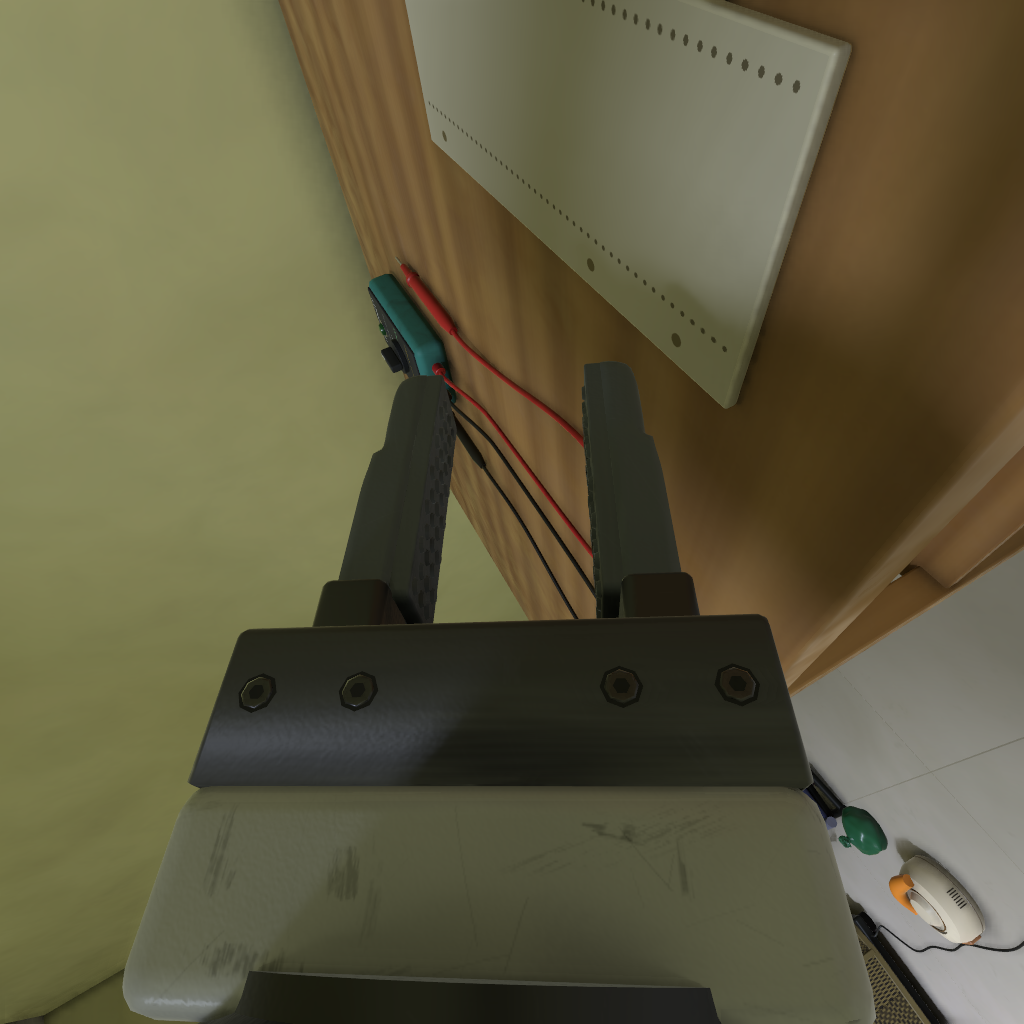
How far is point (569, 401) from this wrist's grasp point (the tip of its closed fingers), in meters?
0.140

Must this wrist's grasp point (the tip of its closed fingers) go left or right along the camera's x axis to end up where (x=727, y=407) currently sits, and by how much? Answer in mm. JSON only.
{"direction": "right", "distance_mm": 58}

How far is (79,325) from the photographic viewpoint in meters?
0.543

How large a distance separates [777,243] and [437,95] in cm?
18.7

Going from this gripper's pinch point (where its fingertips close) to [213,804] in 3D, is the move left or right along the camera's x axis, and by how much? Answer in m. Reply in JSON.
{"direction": "left", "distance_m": 0.034}

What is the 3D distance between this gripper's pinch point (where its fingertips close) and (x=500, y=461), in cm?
32.4

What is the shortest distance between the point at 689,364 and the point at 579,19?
0.288 feet

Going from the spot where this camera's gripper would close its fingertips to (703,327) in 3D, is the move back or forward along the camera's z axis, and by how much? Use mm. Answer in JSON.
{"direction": "forward", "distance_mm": 18}

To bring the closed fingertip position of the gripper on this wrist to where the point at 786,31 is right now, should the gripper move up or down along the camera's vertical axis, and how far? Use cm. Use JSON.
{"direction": "up", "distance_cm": 5.4}

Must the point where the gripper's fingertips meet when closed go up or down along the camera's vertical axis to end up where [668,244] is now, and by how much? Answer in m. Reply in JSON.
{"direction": "up", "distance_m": 0.042}

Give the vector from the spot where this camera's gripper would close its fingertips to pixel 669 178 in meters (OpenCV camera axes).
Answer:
(0.036, -0.053, 0.005)

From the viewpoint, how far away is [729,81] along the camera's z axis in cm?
10.7

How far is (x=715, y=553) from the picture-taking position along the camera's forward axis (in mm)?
202

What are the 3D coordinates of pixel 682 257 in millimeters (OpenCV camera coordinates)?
(43, -64, 141)

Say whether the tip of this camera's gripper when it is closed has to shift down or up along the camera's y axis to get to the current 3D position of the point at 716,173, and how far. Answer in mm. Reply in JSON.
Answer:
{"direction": "up", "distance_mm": 46}

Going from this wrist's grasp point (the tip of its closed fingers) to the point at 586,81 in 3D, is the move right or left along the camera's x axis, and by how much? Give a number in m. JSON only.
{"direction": "right", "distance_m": 0.018}

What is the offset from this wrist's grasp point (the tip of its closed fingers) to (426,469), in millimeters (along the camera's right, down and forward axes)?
(-17, 18, -22)

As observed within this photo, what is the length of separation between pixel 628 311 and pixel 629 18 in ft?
0.230

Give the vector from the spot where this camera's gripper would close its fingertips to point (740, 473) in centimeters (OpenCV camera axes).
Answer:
(6.7, 1.5, 3.9)

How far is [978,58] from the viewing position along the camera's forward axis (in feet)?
0.250
